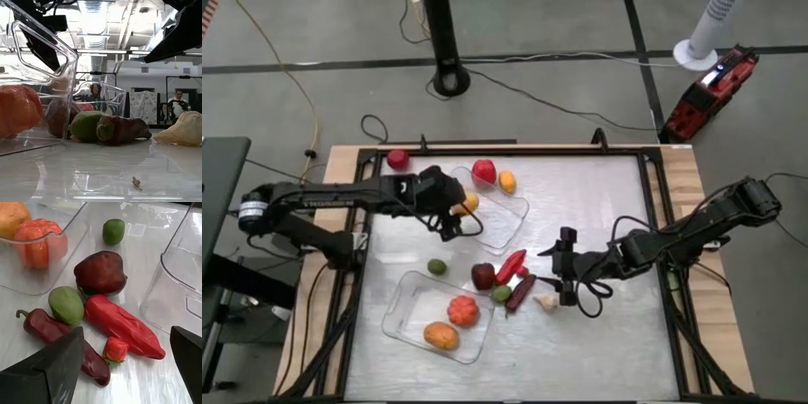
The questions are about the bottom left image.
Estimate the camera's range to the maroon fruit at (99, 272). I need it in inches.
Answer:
9.7 inches
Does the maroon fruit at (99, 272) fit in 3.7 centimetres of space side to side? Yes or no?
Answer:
no
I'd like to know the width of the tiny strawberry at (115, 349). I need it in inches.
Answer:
1.1 inches
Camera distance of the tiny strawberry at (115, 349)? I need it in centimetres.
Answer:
22.2 centimetres
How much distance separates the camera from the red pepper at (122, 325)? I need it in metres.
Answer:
0.240 metres
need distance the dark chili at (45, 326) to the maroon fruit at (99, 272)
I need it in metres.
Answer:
0.098 metres
